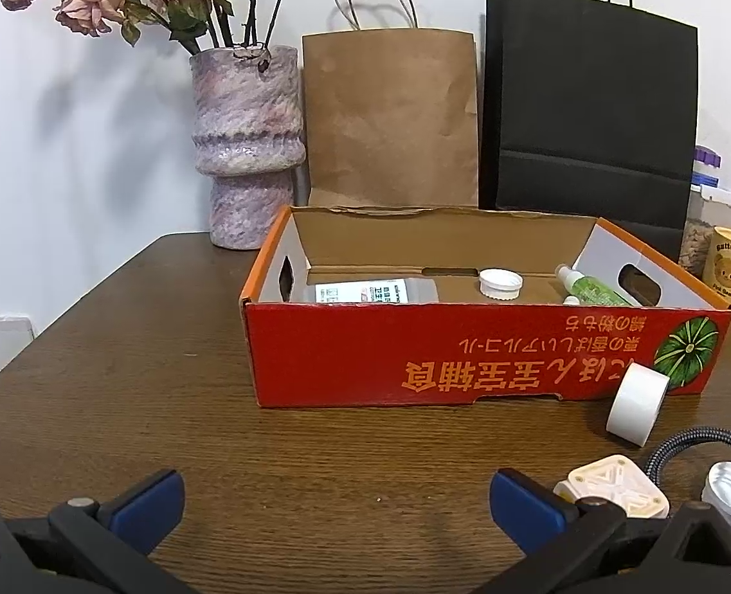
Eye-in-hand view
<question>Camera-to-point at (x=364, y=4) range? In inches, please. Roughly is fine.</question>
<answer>21</answer>
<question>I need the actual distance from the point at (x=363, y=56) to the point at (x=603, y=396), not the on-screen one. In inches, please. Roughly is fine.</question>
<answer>17</answer>
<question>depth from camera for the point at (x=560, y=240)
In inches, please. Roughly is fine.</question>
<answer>18</answer>
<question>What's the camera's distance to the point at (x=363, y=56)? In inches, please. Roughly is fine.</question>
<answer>20</answer>
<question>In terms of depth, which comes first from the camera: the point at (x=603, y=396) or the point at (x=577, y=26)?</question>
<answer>point at (x=603, y=396)</answer>
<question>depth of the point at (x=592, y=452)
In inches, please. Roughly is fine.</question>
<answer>9</answer>
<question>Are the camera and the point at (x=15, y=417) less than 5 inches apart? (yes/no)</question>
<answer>no</answer>
